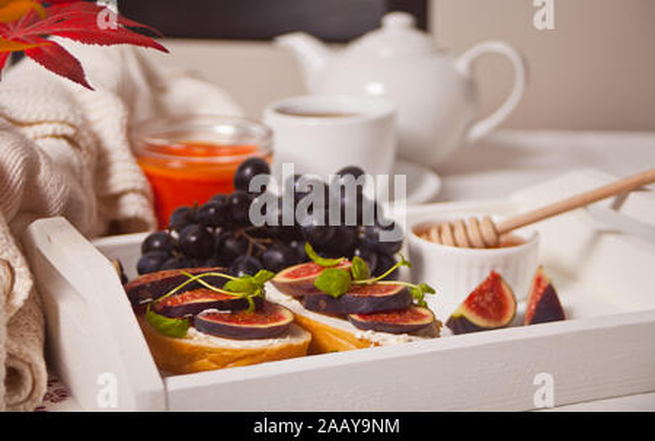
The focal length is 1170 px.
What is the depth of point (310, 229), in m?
0.701
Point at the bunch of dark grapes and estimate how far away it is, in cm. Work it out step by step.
Position in the image: (277, 235)
Edge pixels: (143, 243), (390, 223)
Span in the image = √((390 − 143)² + (243 − 223)²) = 248 px
True span ≈ 15.2 cm
Distance from the camera = focal length × true span / span in the image = 1170 × 15.2 / 248 = 71.7 cm
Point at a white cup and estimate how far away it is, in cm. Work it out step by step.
Position in the image: (332, 134)
Edge pixels: (264, 121), (395, 137)
Span in the image = √((395 − 264)² + (137 − 121)²) = 132 px
True span ≈ 10.3 cm
Distance from the camera = focal length × true span / span in the image = 1170 × 10.3 / 132 = 91.3 cm
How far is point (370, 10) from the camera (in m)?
1.351
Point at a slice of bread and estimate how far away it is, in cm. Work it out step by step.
Position in the image: (342, 329)
Edge pixels: (267, 297), (437, 336)
Span in the image = √((437 − 267)² + (336 − 297)²) = 174 px
True span ≈ 9.4 cm
Distance from the camera = focal length × true span / span in the image = 1170 × 9.4 / 174 = 63.2 cm
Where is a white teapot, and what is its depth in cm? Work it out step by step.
Position in the image: (409, 82)
Edge pixels: (275, 41), (508, 114)
Span in the image = √((508 − 275)² + (114 − 41)²) = 244 px
True span ≈ 21.3 cm
Distance from the camera = focal length × true span / span in the image = 1170 × 21.3 / 244 = 102.1 cm
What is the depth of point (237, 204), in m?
0.717
